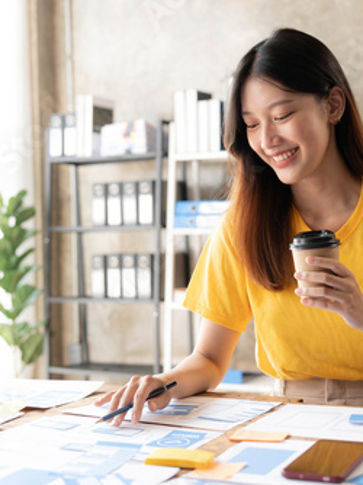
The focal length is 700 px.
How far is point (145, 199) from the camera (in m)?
3.861
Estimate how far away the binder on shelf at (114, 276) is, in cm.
400.4
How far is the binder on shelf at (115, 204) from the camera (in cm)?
396.1
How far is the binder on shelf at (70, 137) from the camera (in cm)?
405.1
